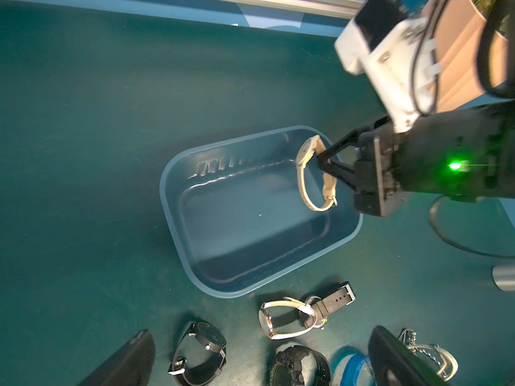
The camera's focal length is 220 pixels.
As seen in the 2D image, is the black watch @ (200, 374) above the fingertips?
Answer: No.
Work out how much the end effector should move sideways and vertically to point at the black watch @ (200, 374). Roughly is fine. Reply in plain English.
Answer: That's 7 cm left and 17 cm down.
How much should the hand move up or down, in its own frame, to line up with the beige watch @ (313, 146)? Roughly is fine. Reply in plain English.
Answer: In the gripper's own frame, the vertical correction needed to align with the beige watch @ (313, 146) is 3 cm up.
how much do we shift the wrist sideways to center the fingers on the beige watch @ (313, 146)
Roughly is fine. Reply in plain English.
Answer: 6 cm right to line up with the beige watch @ (313, 146).
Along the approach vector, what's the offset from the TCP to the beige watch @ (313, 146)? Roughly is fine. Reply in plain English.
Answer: Roughly 18 cm ahead of the tips.
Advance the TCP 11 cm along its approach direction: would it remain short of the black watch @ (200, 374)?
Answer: No.
